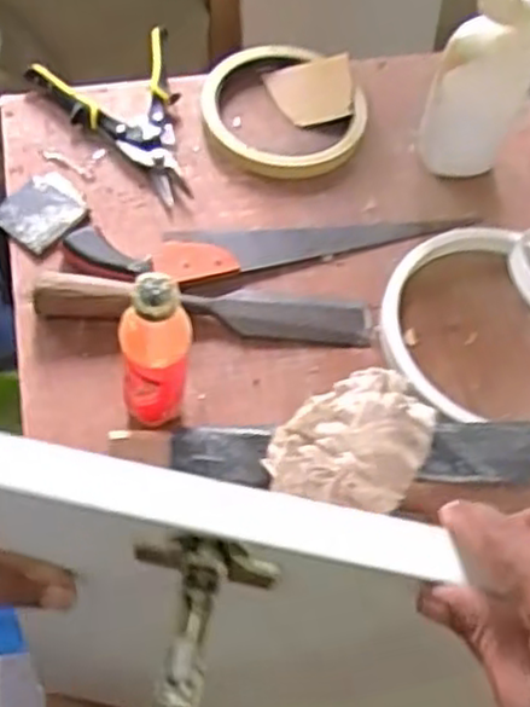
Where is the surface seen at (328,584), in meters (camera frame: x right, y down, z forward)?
(0.027, 0.097, 0.387)

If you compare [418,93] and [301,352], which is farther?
[418,93]

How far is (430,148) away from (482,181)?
0.070m

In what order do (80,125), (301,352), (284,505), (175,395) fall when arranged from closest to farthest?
(284,505) → (175,395) → (301,352) → (80,125)

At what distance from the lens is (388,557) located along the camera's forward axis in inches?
14.68

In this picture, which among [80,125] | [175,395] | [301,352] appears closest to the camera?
[175,395]

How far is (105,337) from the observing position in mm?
819

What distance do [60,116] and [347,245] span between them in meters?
0.339

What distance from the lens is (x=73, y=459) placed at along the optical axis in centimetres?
37.6

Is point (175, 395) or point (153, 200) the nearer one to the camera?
point (175, 395)

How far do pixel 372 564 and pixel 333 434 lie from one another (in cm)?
32.6

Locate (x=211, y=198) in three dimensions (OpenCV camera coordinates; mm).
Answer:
(-55, -162, 898)

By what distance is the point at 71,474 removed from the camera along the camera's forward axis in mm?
372

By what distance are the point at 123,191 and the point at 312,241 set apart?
200 mm

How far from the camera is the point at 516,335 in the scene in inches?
33.25

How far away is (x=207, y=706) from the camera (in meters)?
0.642

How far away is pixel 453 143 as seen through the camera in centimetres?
90.5

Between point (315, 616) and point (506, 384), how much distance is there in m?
0.474

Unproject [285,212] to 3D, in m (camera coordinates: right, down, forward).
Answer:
(0.021, -0.147, 0.896)

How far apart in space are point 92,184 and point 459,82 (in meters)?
0.382

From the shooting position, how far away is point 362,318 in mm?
841

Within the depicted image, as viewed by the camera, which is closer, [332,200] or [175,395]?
[175,395]

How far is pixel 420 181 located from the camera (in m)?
0.948
